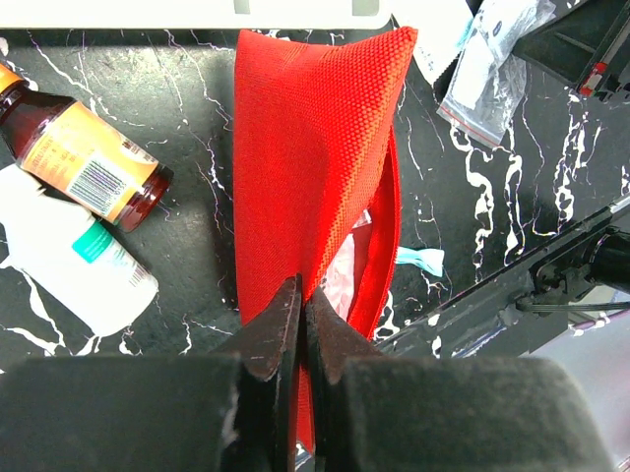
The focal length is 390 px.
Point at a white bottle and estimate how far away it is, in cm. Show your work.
Pixel: (57, 243)
Opposite edges: (39, 283), (91, 214)
Span in the image = √((91 - 39)² + (283 - 214)²) = 86 px
True span ≈ 4.4 cm
Distance from the camera = focal length × true span / span in the image = 390 × 4.4 / 86 = 20.0 cm
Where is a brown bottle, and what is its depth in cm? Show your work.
Pixel: (57, 140)
Opposite edges: (49, 183), (92, 113)
Span in the image = √((92 - 49)² + (183 - 113)²) = 82 px
True span ≈ 4.1 cm
Distance from the camera = focal length × true span / span in the image = 390 × 4.1 / 82 = 19.5 cm
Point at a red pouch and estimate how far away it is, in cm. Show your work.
Pixel: (316, 162)
Opposite edges: (304, 299), (326, 46)
Span in the image = √((326 - 304)² + (299 - 46)²) = 254 px
True span ≈ 8.6 cm
Distance from the camera = focal length × true span / span in the image = 390 × 8.6 / 254 = 13.2 cm
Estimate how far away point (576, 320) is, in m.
0.466
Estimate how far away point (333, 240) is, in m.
0.125
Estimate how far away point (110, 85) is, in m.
0.218
